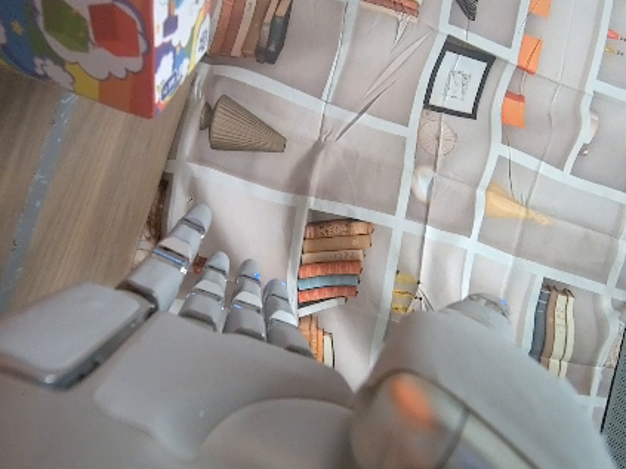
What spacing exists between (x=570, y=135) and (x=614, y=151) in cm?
10.0

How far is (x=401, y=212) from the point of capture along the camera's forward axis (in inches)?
21.53

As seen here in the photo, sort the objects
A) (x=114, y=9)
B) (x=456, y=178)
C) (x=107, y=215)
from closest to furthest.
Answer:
1. (x=114, y=9)
2. (x=107, y=215)
3. (x=456, y=178)

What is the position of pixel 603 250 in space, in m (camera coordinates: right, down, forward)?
(0.527, 0.032, 0.666)

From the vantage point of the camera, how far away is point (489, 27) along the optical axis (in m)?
0.624

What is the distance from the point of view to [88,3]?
0.411ft

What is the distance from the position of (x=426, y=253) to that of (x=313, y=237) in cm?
18.4

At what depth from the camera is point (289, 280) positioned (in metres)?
0.527

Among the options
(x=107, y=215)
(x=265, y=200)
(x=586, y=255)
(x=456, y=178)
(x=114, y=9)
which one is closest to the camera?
(x=114, y=9)

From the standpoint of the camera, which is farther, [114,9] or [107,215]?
[107,215]

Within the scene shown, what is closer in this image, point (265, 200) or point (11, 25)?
point (11, 25)

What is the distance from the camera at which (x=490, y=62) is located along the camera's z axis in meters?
0.622

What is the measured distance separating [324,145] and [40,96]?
16.00 inches

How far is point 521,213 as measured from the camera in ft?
2.037

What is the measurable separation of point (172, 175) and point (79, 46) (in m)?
0.359

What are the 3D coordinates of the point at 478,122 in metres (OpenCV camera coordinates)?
(0.279, -0.175, 0.612)

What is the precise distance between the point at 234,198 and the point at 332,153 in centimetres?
17.3

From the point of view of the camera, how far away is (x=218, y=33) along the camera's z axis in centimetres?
51.7

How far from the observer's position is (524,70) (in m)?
0.637

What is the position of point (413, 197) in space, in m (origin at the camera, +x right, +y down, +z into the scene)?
(0.158, -0.053, 0.554)

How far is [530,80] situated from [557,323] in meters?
0.402

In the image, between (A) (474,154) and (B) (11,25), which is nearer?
(B) (11,25)

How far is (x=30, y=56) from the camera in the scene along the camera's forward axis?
0.460 ft
